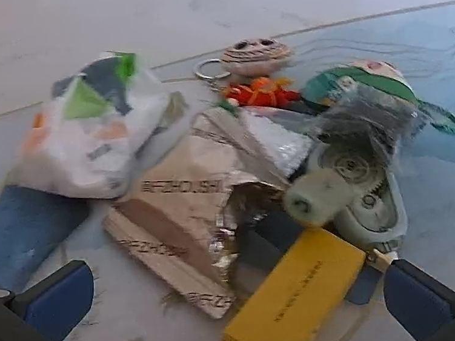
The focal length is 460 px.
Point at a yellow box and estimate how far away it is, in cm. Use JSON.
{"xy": [279, 322], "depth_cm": 17.7}
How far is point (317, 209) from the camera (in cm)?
19.4
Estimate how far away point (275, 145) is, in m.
0.271
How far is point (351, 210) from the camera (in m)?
0.238
